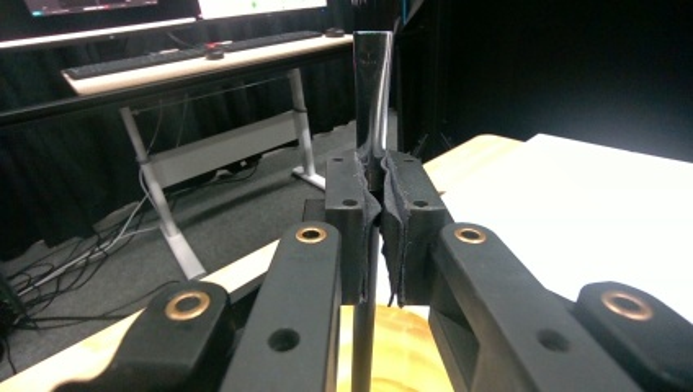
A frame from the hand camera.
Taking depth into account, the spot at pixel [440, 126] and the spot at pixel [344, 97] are 3.8 ft apart.
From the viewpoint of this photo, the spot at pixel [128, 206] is 5.8 ft away.
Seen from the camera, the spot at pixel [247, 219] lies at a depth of 5.6 ft.
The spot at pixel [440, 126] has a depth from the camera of 5.0 ft.
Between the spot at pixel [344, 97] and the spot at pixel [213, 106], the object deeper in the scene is the spot at pixel [344, 97].
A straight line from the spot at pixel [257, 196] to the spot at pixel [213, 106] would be 1.6 ft long.
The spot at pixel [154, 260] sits 4.9 ft from the camera.
